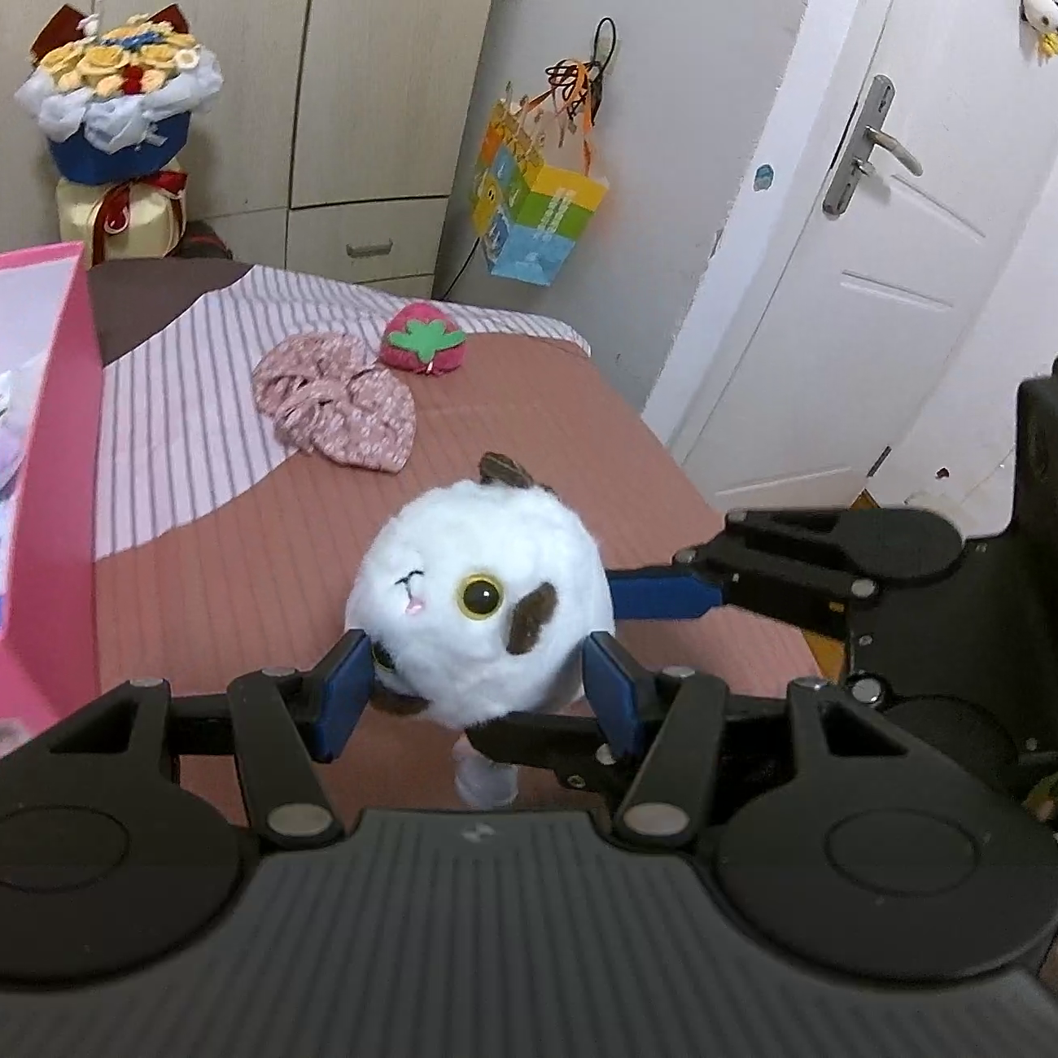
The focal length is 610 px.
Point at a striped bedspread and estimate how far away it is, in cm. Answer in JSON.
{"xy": [182, 389], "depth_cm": 37.7}
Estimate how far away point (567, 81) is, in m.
0.709
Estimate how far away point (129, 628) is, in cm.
26.1
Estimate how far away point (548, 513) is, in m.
0.162
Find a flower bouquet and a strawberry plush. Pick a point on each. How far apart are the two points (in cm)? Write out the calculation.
Flower bouquet: at (115, 91), depth: about 47.5 cm
Strawberry plush: at (422, 342), depth: about 42.6 cm
Offset in the image plane: about 50.5 cm
Depth offset = 47.5 - 42.6 = 4.9 cm
Straight-line distance = sqrt(offset in the image plane^2 + depth offset^2) = sqrt(50.5^2 + 4.9^2) = 50.7 cm
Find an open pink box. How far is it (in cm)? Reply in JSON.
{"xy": [53, 487], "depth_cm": 21.2}
